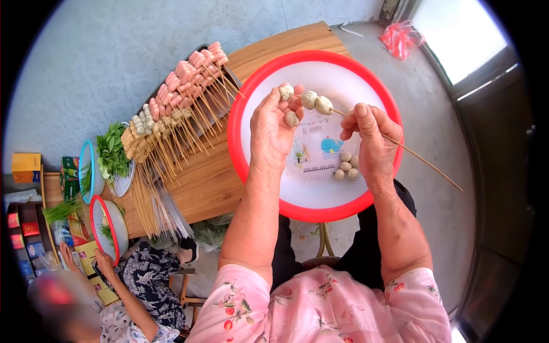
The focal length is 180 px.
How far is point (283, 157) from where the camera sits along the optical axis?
0.895 feet

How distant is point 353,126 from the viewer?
0.222 m

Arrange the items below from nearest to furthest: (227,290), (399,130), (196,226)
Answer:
(399,130) → (227,290) → (196,226)

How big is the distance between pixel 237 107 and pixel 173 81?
0.238 m

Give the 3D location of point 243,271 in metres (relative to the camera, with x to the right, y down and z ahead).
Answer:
(-0.042, 0.157, 0.239)

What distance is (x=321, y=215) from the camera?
0.322m

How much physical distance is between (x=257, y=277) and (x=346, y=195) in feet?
0.905

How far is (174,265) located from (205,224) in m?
0.252

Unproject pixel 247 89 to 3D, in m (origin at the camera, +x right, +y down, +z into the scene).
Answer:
(-0.053, -0.182, 0.363)

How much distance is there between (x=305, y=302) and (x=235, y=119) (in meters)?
0.378

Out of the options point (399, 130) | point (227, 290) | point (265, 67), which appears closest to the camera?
point (399, 130)

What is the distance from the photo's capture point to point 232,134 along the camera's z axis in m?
0.367

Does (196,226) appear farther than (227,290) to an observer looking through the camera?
Yes

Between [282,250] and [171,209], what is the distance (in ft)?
1.406

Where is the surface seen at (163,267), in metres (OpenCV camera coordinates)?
(-0.433, 0.390, 0.528)

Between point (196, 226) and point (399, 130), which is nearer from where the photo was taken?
point (399, 130)

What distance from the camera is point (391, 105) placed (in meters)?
0.292

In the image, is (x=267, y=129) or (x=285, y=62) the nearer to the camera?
(x=267, y=129)

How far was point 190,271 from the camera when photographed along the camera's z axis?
33.81 inches

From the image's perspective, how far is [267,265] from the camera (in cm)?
27.3

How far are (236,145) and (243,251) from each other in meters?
0.215

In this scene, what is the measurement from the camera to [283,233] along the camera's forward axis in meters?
0.382

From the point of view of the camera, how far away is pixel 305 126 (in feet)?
1.463
